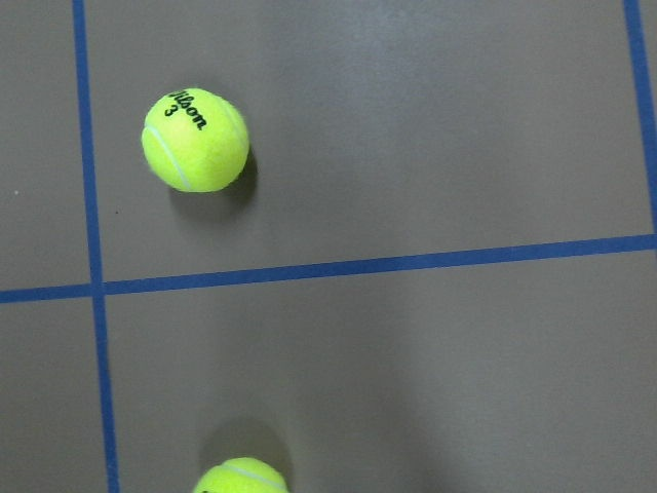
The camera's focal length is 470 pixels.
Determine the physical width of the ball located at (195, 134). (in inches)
2.4 inches
